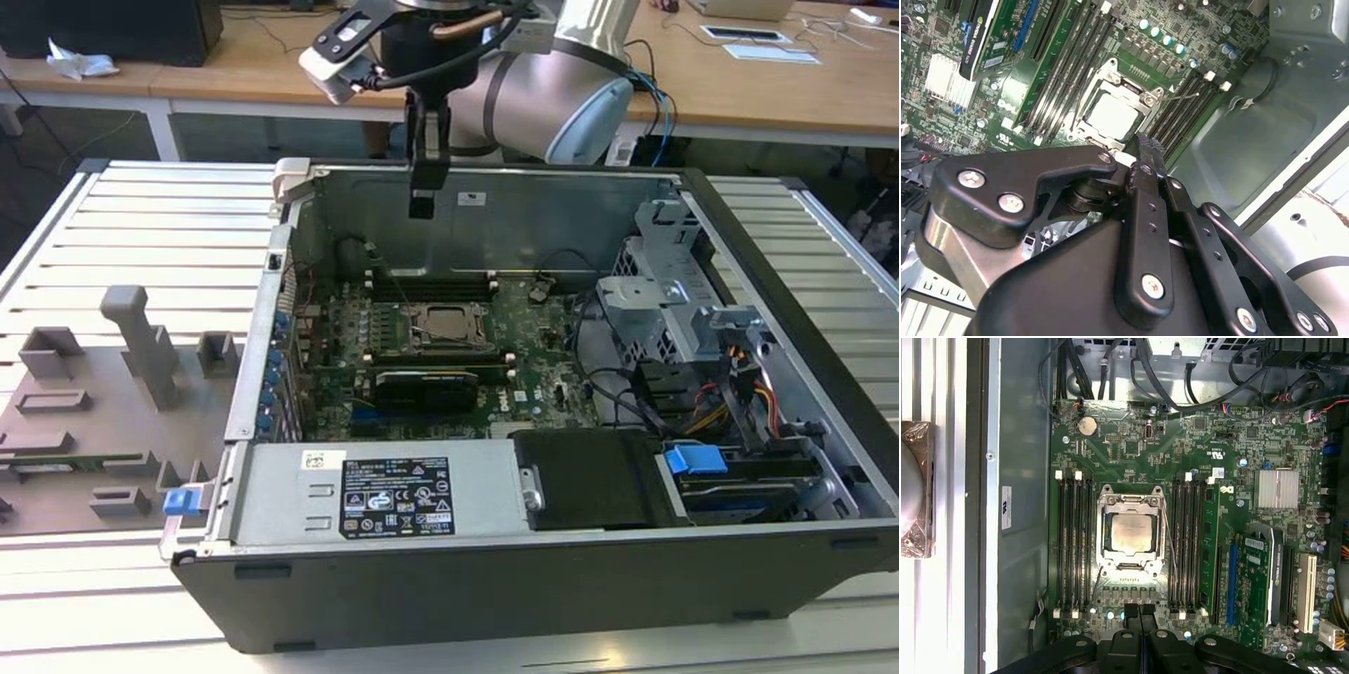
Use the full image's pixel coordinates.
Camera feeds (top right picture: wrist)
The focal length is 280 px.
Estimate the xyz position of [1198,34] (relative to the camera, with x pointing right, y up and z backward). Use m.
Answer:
(0.072, 0.126, -0.263)

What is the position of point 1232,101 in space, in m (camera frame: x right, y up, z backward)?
(0.109, 0.066, -0.277)

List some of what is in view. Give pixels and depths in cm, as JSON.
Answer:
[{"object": "cpu", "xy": [1112, 116], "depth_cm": 29.3}]

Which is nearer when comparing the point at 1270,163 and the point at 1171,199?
the point at 1171,199

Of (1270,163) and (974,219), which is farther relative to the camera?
(1270,163)

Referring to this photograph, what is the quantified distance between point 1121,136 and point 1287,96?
160 mm

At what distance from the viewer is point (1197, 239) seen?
8.7 cm

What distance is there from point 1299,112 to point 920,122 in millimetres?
364

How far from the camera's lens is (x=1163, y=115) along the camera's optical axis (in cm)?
29.9

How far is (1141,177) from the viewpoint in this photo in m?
0.11

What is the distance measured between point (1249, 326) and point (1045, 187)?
6.6 cm

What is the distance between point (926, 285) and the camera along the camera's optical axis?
314mm

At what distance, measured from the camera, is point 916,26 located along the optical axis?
0.847 feet

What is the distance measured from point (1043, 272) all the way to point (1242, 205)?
16.1 cm

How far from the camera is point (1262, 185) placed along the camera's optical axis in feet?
0.59

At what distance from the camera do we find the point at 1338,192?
0.38 m

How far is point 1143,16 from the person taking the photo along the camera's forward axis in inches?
10.05
